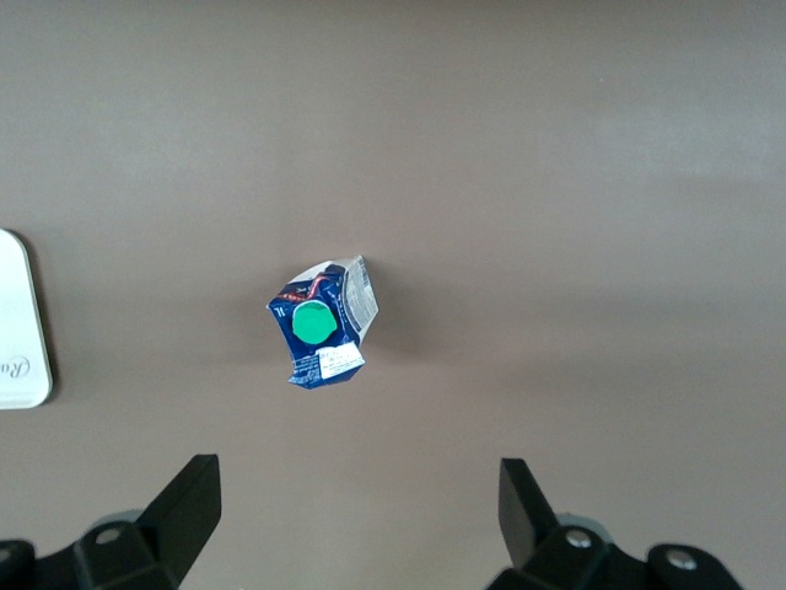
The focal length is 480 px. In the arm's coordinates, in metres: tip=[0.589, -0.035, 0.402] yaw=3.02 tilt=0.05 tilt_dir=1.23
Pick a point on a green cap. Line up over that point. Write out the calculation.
Green cap: at (315, 325)
Where the gripper would land: (387, 291)
Gap right in the image ≈ -0.054 m
Gap up in the image ≈ 0.002 m
Image right, in the arm's axes = (cos(yaw), sin(yaw)) = (cos(3.02), sin(3.02)) = (-0.993, 0.121)
Image up, in the arm's axes = (-sin(yaw), cos(yaw)) = (-0.121, -0.993)
Move = gap right × image right + gap up × image up = -0.054 × (-0.993, 0.121) + 0.002 × (-0.121, -0.993) = (0.053, -0.009) m
New position = tip + move = (0.589, -0.035) + (0.053, -0.009) = (0.642, -0.044) m
Distance to move = √(0.053² + (-0.009)²) = 0.054 m
Lined up already (within 0.02 m)? 0.054 ≥ 0.02, so no
